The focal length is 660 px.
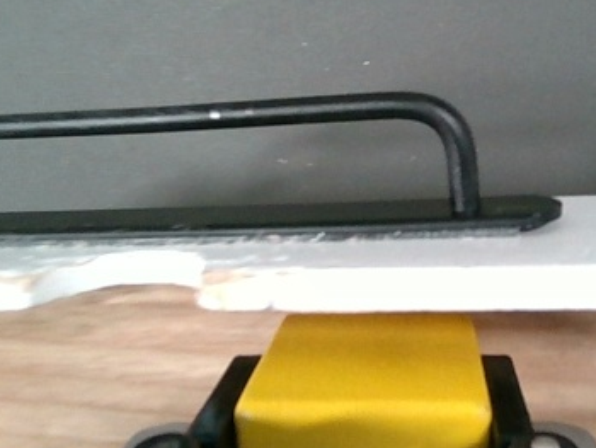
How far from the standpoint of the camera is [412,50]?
11.35 inches

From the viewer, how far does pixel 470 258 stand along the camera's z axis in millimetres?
134

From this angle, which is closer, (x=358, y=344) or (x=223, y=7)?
(x=358, y=344)

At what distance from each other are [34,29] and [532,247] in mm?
283

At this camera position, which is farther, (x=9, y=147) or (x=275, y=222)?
(x=9, y=147)

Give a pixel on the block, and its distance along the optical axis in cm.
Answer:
(361, 428), 12.8 cm

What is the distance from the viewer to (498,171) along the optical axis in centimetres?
29.0

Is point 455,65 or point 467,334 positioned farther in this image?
point 455,65

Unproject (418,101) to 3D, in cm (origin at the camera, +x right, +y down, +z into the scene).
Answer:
(3.0, -3.1, 16.1)

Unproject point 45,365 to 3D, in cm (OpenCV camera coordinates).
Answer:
(-8.7, 4.9, 25.2)

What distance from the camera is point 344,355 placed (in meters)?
0.15

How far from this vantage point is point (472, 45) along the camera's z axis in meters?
0.28

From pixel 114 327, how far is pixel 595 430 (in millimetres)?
164

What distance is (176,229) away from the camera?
0.17m

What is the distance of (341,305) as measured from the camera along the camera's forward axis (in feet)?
0.45

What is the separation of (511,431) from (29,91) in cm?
29.7

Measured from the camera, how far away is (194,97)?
321 mm

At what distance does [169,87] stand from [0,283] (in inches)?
7.34
